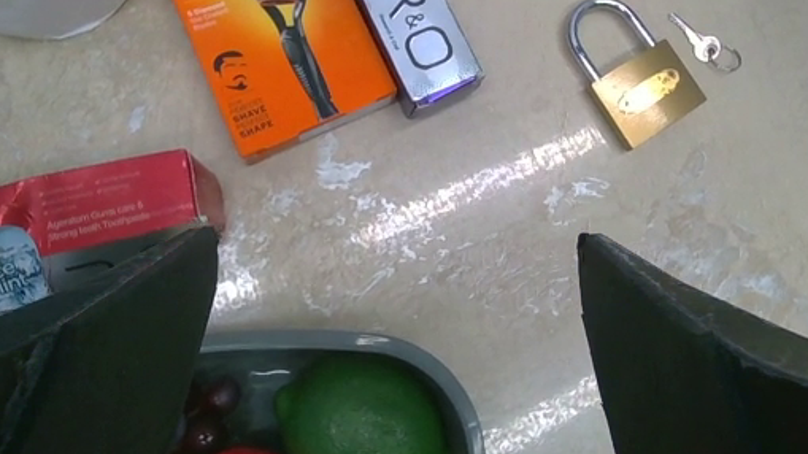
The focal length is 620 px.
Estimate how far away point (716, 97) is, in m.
0.427
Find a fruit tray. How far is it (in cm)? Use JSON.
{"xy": [237, 353], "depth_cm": 29.3}
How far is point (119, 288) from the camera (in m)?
0.101
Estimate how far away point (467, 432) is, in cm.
29.5
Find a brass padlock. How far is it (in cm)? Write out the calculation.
Location: (650, 91)
Edge pixels: (585, 0), (668, 124)
Apparent size = √((668 - 585)² + (124 - 0)²) = 149 px
Physical size ≈ 10.0 cm
Distance from the camera = focal length · physical size / apparent size = 620 · 10.0 / 149 = 41.6 cm
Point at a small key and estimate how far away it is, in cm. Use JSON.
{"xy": [707, 46], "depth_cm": 43.4}
